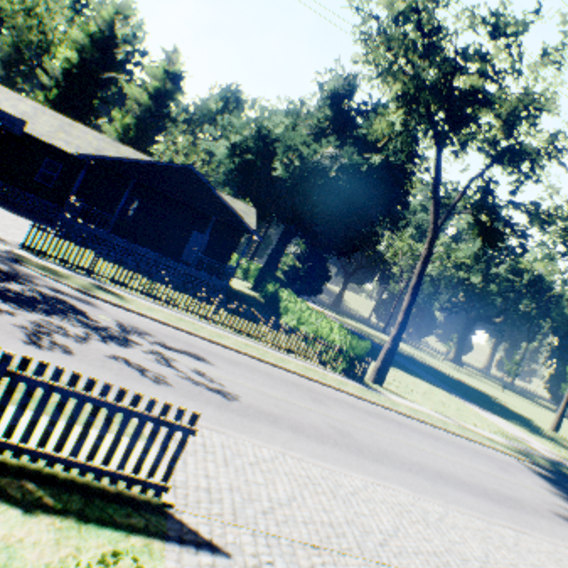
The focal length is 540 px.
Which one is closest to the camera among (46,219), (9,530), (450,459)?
(9,530)

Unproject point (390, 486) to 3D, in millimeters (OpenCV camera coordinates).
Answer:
(2469, 4525, 12187)

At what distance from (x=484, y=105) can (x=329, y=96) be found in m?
27.3

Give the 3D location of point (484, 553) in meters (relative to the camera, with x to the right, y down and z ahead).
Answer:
(3.98, 5.28, 10.37)

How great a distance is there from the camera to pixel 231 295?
132 feet

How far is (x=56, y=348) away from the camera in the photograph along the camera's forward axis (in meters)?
12.5

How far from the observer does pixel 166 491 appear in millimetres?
7713

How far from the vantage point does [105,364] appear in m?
12.7

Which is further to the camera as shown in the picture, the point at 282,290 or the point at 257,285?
the point at 257,285

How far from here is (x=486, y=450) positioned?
2192 centimetres

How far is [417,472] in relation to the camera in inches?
560

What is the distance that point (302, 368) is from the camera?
2216 centimetres

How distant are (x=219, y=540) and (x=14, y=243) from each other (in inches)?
748

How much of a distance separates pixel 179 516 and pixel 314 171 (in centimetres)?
4204

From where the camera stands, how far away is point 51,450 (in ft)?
25.9

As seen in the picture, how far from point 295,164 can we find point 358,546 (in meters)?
41.4

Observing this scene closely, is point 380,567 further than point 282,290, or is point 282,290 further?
point 282,290

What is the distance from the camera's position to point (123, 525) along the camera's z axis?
7008 mm

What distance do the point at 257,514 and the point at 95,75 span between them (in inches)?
2696

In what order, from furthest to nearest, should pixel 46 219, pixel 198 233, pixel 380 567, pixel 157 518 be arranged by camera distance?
1. pixel 198 233
2. pixel 46 219
3. pixel 380 567
4. pixel 157 518

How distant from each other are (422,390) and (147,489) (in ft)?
91.9

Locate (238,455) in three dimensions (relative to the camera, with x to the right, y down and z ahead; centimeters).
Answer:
(-73, 312, 1041)
